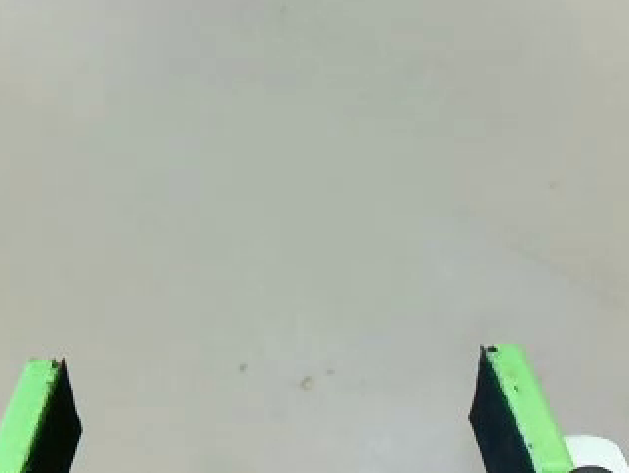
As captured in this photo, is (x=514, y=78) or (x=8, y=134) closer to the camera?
(x=514, y=78)

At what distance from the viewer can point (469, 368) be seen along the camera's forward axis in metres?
0.26

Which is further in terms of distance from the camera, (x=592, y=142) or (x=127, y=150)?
(x=127, y=150)

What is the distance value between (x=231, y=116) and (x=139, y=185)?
0.179 ft

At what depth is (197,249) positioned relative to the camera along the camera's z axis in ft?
1.02

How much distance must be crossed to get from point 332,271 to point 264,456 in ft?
0.26

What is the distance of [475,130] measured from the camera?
303 millimetres

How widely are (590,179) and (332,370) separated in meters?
0.13

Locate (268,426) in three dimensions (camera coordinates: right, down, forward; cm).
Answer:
(-1.6, 7.1, 26.6)

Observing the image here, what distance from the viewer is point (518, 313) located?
263mm

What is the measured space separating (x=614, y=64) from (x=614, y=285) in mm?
105

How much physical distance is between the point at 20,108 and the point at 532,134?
0.27 metres

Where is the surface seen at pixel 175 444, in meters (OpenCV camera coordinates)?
(-0.053, 0.082, 0.271)

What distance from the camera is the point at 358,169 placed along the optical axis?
30.9 centimetres

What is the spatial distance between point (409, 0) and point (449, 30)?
0.03m

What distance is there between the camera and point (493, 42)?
0.32m

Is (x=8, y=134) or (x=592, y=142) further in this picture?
(x=8, y=134)

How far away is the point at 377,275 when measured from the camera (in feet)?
0.93

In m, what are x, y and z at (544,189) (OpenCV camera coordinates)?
(0.094, -0.018, 0.283)

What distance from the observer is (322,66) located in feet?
1.11

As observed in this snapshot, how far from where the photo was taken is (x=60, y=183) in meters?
0.35

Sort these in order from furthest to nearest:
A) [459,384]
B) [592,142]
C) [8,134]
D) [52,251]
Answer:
[8,134] > [52,251] > [592,142] > [459,384]

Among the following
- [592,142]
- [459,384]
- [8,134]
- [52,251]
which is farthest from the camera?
[8,134]
